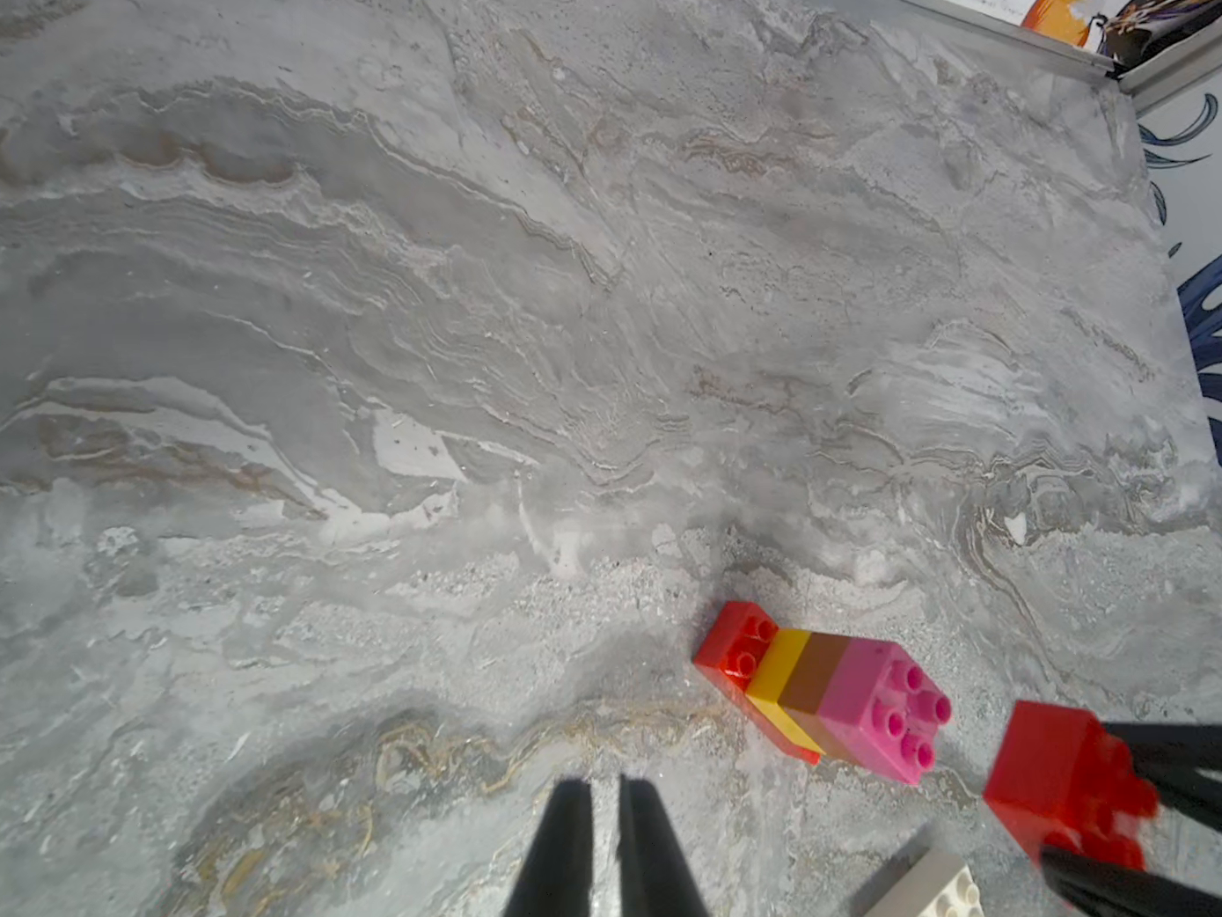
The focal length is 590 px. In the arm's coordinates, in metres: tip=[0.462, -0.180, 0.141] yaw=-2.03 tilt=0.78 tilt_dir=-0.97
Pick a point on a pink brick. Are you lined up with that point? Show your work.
Pink brick: at (882, 713)
Going straight down, the gripper lands at: (450, 703)
Gap right in the image ~ 0.126 m
Gap up in the image ~ -0.001 m
Image right, in the arm's axes = (cos(yaw), sin(yaw)) = (cos(-2.03), sin(-2.03)) = (-0.443, -0.896)
Image up, in the arm's axes = (-sin(yaw), cos(yaw)) = (0.896, -0.443)
Move = gap right * image right + gap up * image up = 0.126 * (-0.443, -0.896) + (-0.001) * (0.896, -0.443) = (-0.057, -0.112) m
Goal = tip + move = (0.462, -0.180) + (-0.057, -0.112) = (0.405, -0.292) m
Distance to move = sqrt((-0.057)**2 + (-0.112)**2) = 0.126 m
Lined up (within 0.02 m)? 0.126 >= 0.02, so no
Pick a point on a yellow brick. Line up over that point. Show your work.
Yellow brick: at (789, 643)
Going straight down, the gripper lands at: (450, 703)
Gap right in the image ~ 0.126 m
Gap up in the image ~ 0.018 m
Image right, in the arm's axes = (cos(yaw), sin(yaw)) = (cos(-2.03), sin(-2.03)) = (-0.443, -0.896)
Image up, in the arm's axes = (-sin(yaw), cos(yaw)) = (0.896, -0.443)
Move = gap right * image right + gap up * image up = 0.126 * (-0.443, -0.896) + 0.018 * (0.896, -0.443) = (-0.040, -0.121) m
Goal = tip + move = (0.462, -0.180) + (-0.040, -0.121) = (0.422, -0.301) m
Distance to move = sqrt((-0.040)**2 + (-0.121)**2) = 0.127 m
Lined up before moving (within 0.02 m)? 0.127 >= 0.02, so no
